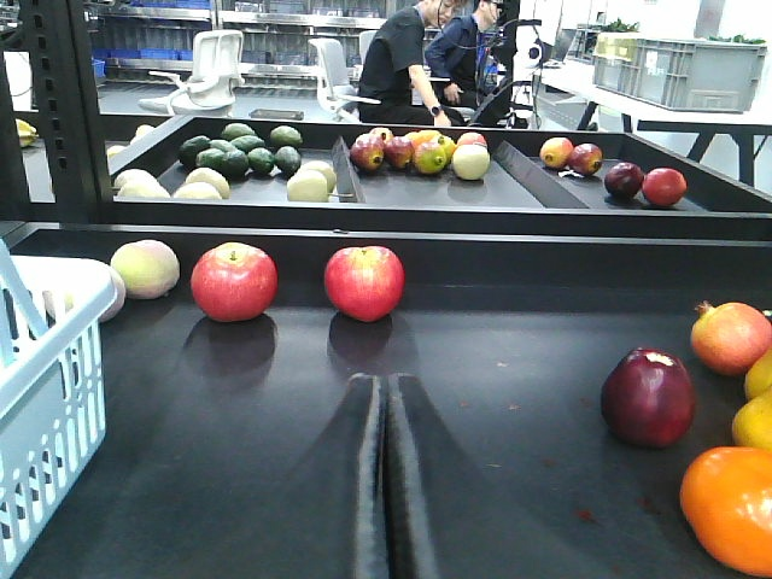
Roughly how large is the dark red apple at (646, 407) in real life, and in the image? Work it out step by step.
Physical size ~ 8.3 cm
Edge pixels: (642, 445), (654, 350)
Size in the image = sqrt((654 - 642)**2 + (445 - 350)**2) = 96 px
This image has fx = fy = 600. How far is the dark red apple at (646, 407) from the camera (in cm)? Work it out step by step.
Depth = focal length * physical size / size in the image = 600 * 8.3 / 96 = 51.9 cm
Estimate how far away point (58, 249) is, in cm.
80.3
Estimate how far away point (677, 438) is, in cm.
51.9
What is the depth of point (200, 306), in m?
0.699
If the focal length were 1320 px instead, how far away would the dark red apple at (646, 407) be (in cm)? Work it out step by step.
Depth = focal length * physical size / size in the image = 1320 * 8.3 / 96 = 114.1 cm
